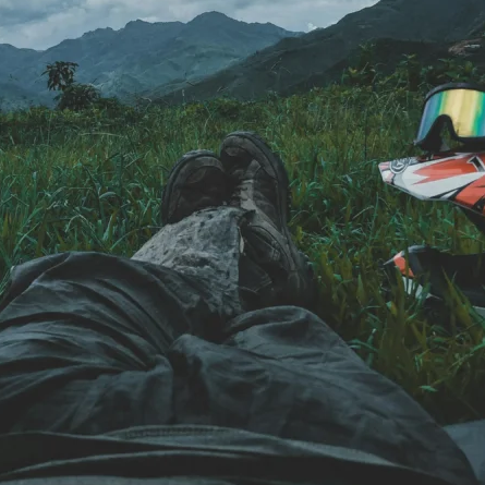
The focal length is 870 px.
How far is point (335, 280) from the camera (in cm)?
135.0
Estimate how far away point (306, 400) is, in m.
0.776
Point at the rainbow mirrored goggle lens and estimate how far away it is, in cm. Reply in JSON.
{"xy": [468, 113], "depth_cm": 127.9}
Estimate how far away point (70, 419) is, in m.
0.758
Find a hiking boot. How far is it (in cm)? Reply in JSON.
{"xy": [264, 223], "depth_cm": 139.2}
